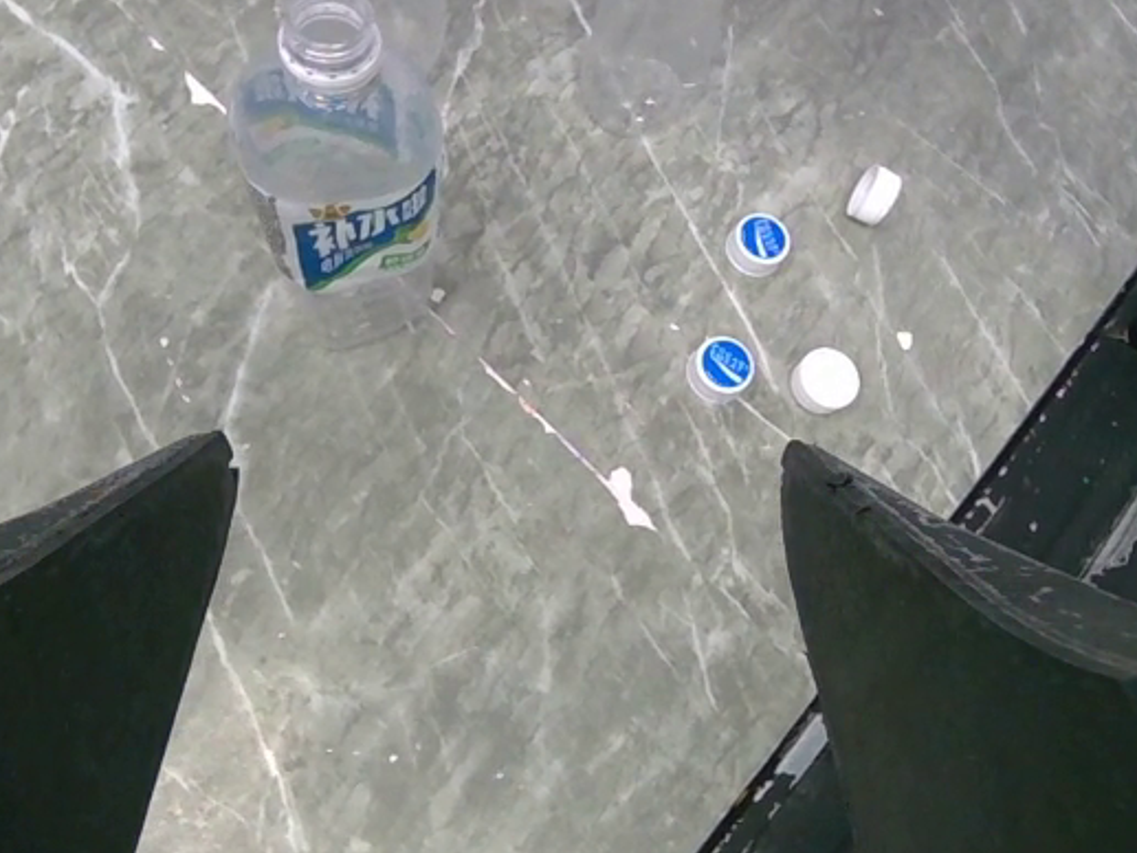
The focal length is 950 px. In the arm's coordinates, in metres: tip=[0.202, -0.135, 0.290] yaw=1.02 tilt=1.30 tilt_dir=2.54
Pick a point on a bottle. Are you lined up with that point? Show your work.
Bottle: pixel (335, 122)
Going straight down, the gripper lands at: (426, 646)
Gap right in the picture ≈ -0.045 m
Gap up in the picture ≈ 0.142 m
Picture right, in the arm's axes = (cos(yaw), sin(yaw)) = (cos(1.02), sin(1.02)) = (0.523, 0.852)
Picture up, in the arm's axes = (-sin(yaw), cos(yaw)) = (-0.852, 0.523)
Move = gap right · picture right + gap up · picture up = -0.045 · (0.523, 0.852) + 0.142 · (-0.852, 0.523) = (-0.145, 0.036) m
Target = tip + move = (0.202, -0.135) + (-0.145, 0.036) = (0.057, -0.099) m
Length of the move = √((-0.145)² + 0.036²) = 0.149 m
Lined up (within 0.02 m)? 0.149 ≥ 0.02, so no
